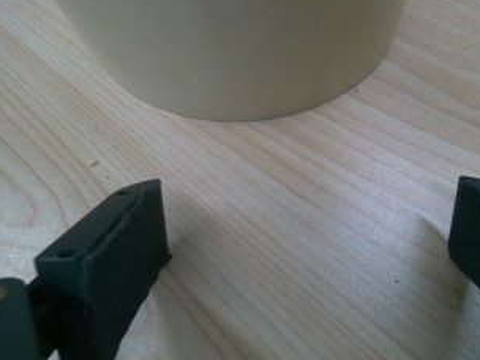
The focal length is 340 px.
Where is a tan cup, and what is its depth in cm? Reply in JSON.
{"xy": [225, 49], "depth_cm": 9.3}
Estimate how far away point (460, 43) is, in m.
0.141
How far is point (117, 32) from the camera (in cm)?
9.6
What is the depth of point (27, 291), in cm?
5.3
